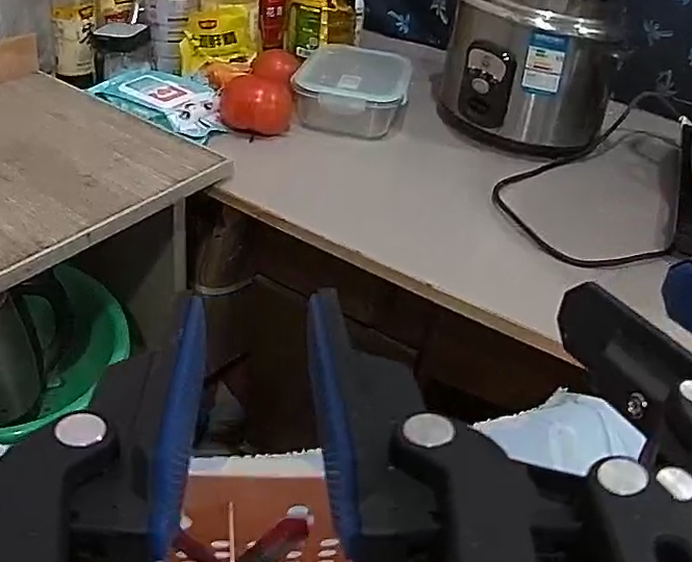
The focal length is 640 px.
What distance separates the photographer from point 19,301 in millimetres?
691

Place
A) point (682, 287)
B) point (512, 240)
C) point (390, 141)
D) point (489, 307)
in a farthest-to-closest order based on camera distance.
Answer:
point (390, 141), point (512, 240), point (489, 307), point (682, 287)

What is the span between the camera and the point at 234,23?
32.79 inches

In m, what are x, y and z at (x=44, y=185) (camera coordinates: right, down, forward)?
(-0.308, -0.090, 0.600)

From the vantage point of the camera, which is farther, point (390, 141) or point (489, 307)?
point (390, 141)

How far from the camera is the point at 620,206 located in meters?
0.752

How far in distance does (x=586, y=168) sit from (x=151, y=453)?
849 mm

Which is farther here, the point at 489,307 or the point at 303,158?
the point at 303,158

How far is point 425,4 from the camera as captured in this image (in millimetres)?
1131

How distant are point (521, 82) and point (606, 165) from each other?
194 mm

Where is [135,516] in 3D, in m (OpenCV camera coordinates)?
(-0.024, 0.029, 0.071)

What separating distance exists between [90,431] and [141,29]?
89.4 cm

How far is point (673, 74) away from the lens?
94.1 centimetres

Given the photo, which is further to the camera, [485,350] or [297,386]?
[297,386]

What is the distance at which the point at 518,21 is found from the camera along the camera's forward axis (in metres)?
0.721

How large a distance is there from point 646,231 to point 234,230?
0.539m

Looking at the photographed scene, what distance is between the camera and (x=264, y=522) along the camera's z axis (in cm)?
30.7

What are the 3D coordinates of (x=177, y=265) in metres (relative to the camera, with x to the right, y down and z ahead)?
(-0.210, -0.016, 0.785)

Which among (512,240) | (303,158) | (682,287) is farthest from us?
(303,158)

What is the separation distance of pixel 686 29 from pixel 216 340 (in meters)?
0.911

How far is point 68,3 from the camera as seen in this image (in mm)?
799

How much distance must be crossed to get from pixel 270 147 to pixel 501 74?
1.009 feet

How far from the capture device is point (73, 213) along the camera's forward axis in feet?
1.863
